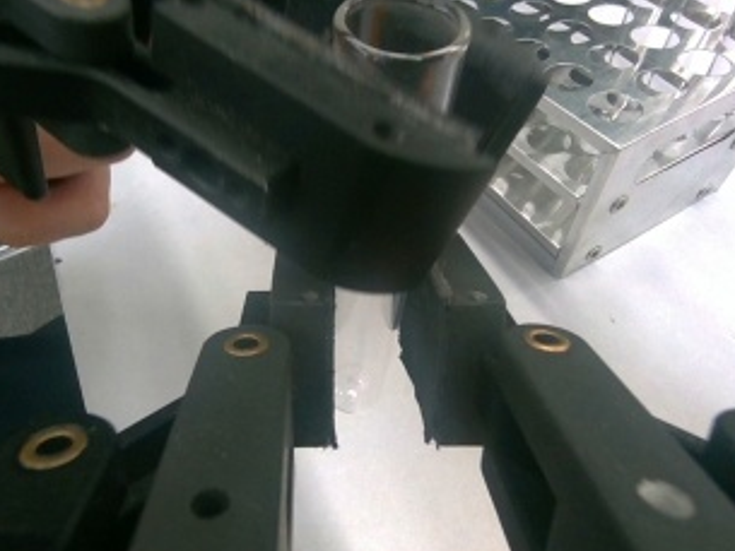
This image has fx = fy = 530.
[request] Any idea how far the spot at pixel (447, 398) is from the spot at pixel (75, 246) in centimetres?
[reply] 25.0
[request] Any idea how far the spot at pixel (59, 56) is from the spot at pixel (492, 145) in centimetres?
[reply] 5.7
[request] Any idea how far the spot at pixel (25, 261) is from the spot at pixel (432, 472) in centimetres?
[reply] 122.9
[request] Which would the camera see as farther away: the spot at pixel (447, 398) or the spot at pixel (59, 56)?
[reply] spot at pixel (447, 398)
[request] Which is nearer in depth, the spot at pixel (75, 246) or the spot at pixel (620, 22)?
[reply] spot at pixel (620, 22)
[request] Estimate depth: the spot at pixel (25, 261). Give it in centimetres.
[reply] 112.2
